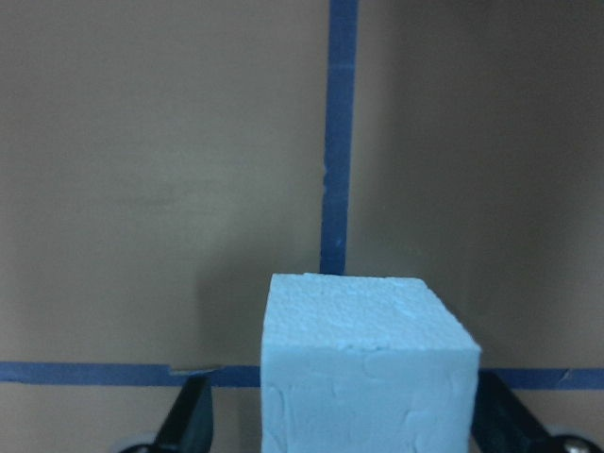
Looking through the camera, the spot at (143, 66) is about 0.15 metres away.
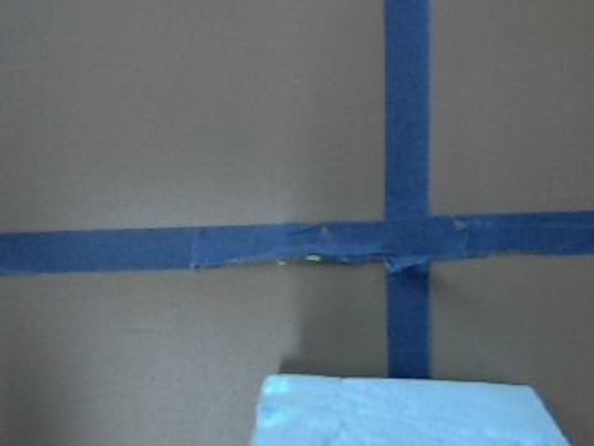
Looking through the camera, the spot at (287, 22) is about 0.17 metres away.
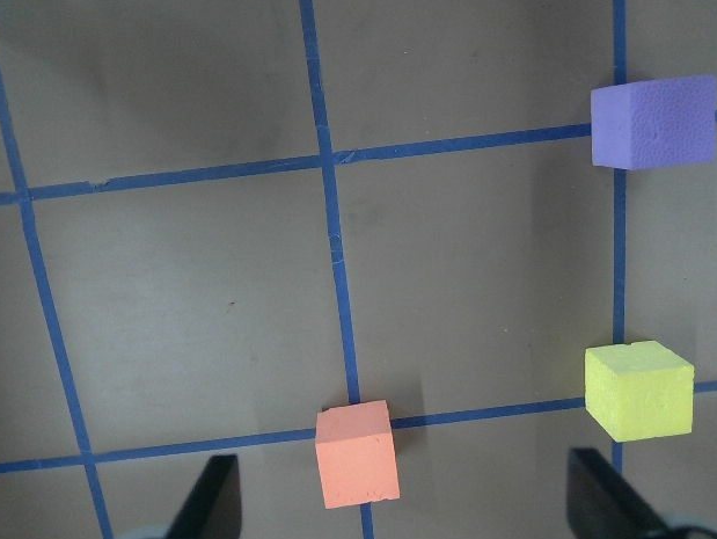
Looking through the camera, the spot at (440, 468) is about 0.50 metres away.
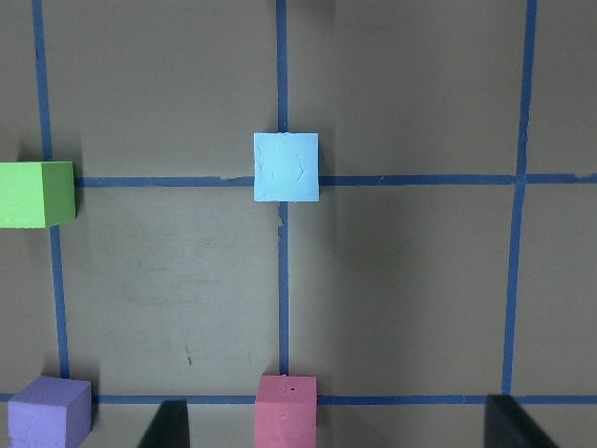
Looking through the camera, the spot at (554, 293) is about 0.51 metres away.
